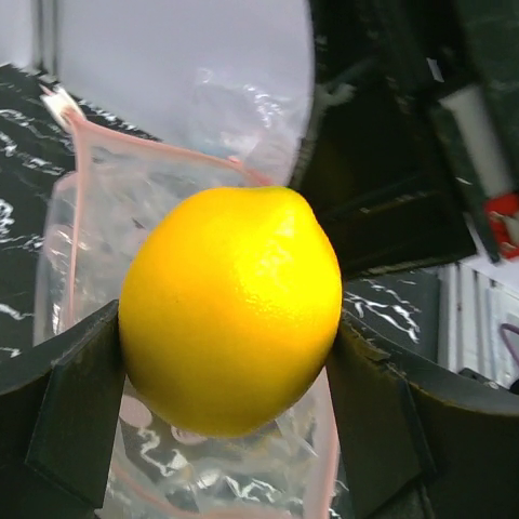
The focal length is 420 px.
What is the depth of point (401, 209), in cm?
13.1
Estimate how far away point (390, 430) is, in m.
0.09
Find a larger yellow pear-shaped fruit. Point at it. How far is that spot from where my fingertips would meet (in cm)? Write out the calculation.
Where the fingertips would meet: at (229, 318), depth: about 14.9 cm
Larger yellow pear-shaped fruit: at (229, 307), depth: about 10.5 cm
Ahead = object depth - fingertip depth = 10.5 - 14.9 = -4.4 cm
Right of the fingertips: about 0.1 cm
Down from the fingertips: about -0.8 cm
Distance = sqrt(ahead^2 + right^2 + down^2) = sqrt((-4.4)^2 + 0.1^2 + (-0.8)^2) = 4.5 cm
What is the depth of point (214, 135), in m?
0.65
